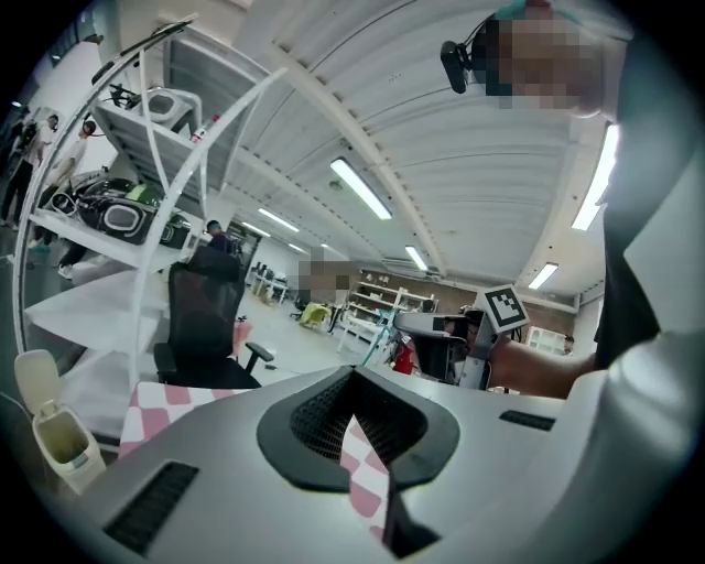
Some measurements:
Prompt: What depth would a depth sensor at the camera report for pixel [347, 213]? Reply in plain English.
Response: Somewhere near 347 cm.

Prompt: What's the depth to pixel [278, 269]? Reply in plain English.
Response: Its depth is about 502 cm.

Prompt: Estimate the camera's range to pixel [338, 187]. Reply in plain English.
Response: That's 207 cm.

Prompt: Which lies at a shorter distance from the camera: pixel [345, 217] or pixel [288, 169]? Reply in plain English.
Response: Pixel [288, 169] is closer.

